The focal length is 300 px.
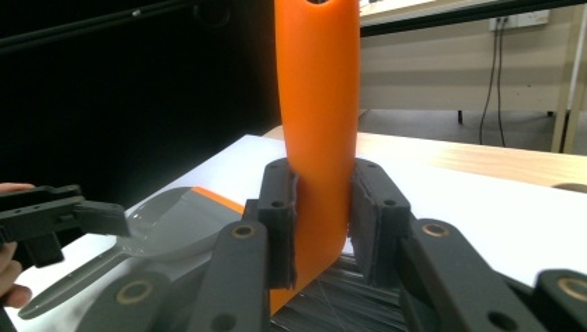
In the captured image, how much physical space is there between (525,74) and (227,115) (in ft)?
3.850

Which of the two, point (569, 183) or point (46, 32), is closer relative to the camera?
point (569, 183)

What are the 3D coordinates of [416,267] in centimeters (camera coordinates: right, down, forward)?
(2.7, 2.2, 6.5)

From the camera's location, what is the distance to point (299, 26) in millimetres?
77

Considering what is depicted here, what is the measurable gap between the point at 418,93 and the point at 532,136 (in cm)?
56.8

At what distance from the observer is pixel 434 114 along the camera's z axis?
74.19 inches

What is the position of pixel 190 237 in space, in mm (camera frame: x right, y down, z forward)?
(-136, 96, 399)

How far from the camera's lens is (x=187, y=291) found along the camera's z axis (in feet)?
0.205

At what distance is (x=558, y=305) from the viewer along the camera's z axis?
5.2 cm

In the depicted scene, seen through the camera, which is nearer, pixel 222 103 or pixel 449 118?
pixel 222 103

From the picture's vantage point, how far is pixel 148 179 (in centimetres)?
102.8

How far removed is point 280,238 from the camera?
7.4 cm

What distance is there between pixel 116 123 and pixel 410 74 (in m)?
1.280

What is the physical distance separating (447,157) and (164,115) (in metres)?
0.922

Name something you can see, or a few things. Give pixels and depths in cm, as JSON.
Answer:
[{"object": "white worktop", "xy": [485, 213], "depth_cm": 29.9}, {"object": "brush", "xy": [317, 104], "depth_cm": 8.3}, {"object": "grey dustpan", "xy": [166, 224], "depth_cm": 44.2}]

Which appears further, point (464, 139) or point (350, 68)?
point (464, 139)

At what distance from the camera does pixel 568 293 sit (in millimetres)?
53

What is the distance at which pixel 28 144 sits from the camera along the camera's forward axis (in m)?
0.805
